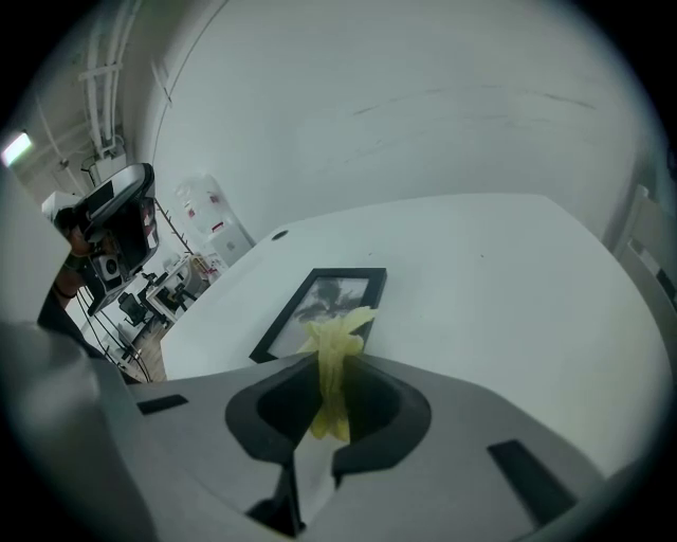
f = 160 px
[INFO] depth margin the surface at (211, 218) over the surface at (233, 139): 34.7 centimeters
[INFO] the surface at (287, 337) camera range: 17.2 centimeters
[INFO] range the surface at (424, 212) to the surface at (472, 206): 10.4 centimeters
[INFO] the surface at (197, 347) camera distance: 22.5 centimeters
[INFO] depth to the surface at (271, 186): 83.2 centimeters
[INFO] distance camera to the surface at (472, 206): 25.8 centimeters
